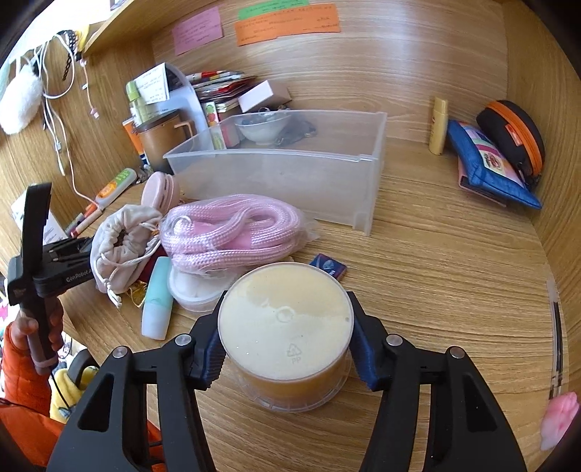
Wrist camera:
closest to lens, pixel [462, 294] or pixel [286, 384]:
Pixel [286, 384].
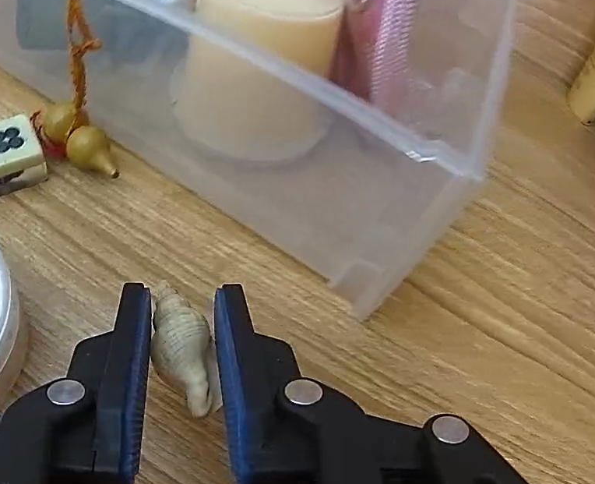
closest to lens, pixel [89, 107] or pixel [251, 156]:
Pixel [251, 156].
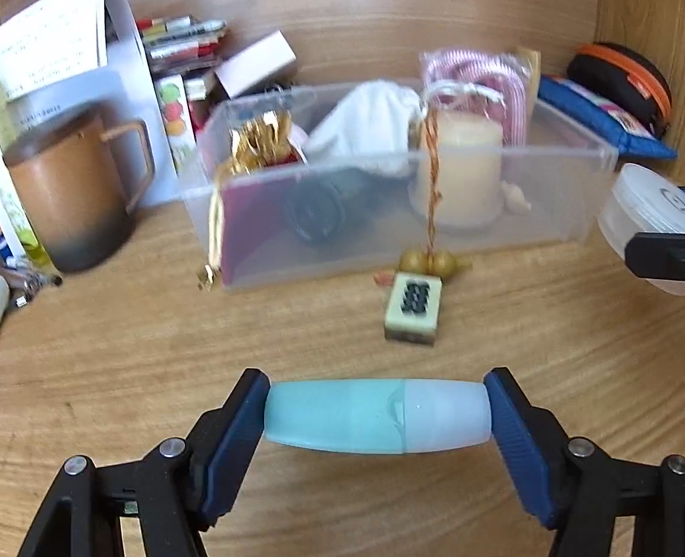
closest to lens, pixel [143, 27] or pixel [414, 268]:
Pixel [414, 268].
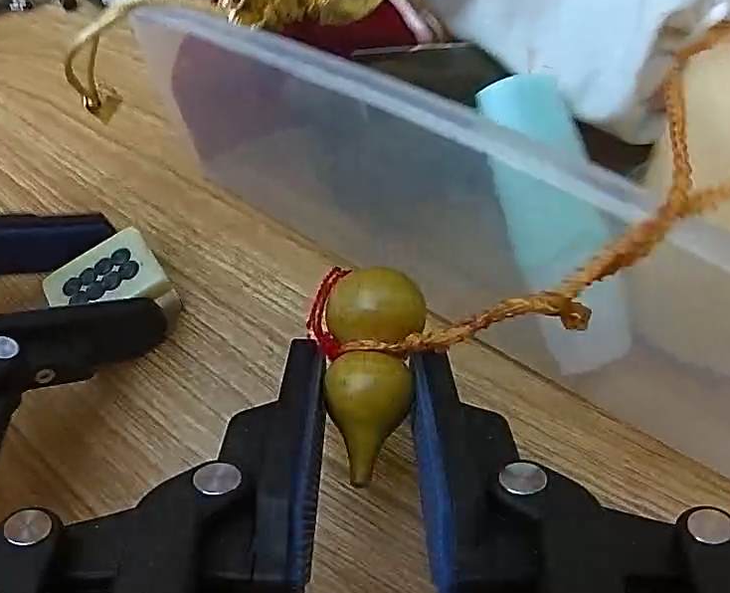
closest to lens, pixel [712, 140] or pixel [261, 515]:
Pixel [261, 515].
